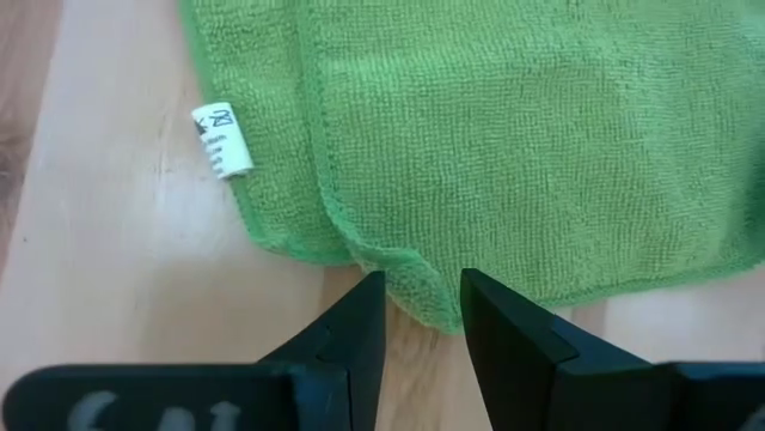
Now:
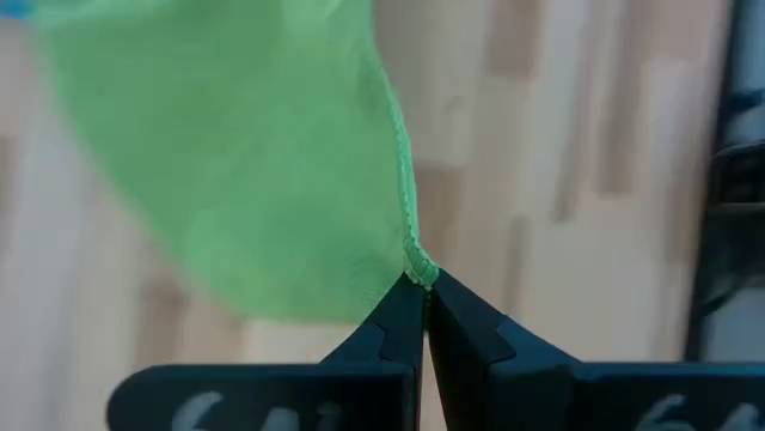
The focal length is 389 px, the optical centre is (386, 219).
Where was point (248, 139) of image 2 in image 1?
out of view
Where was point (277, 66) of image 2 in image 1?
out of view
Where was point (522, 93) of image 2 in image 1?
out of view
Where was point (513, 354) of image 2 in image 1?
on the gripper
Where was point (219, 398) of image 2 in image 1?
on the gripper
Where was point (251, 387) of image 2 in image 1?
on the gripper
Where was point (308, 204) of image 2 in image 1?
out of view
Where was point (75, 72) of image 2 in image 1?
out of view
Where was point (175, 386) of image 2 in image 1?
on the gripper
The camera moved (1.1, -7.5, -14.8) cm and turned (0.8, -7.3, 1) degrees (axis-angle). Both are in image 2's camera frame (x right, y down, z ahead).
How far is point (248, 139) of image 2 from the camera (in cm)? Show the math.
Same point in image 1: out of view, so can't triangulate
Estimated depth ≈ 27.1 cm
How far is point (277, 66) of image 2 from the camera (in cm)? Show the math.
Same point in image 1: out of view, so can't triangulate
Estimated depth ≈ 27.3 cm
